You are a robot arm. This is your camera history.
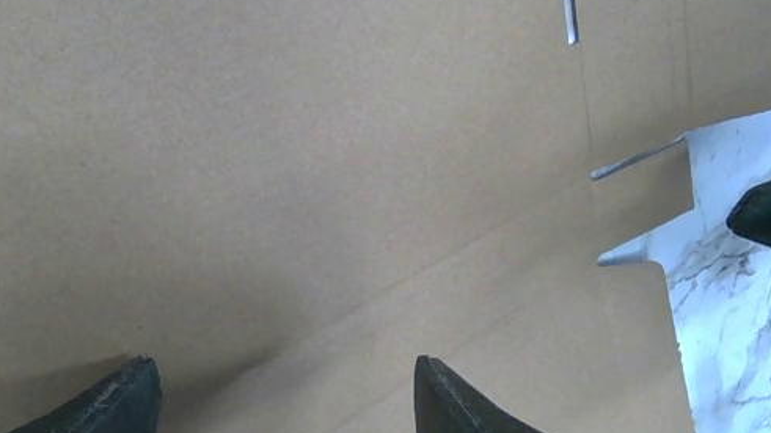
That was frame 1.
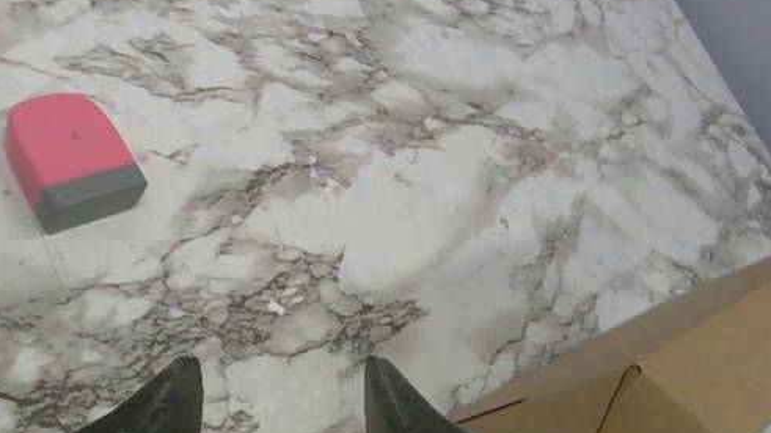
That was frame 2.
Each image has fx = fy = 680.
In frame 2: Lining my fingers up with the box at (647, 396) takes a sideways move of 3.6 in right.
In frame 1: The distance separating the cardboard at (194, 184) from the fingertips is 1.8 in.
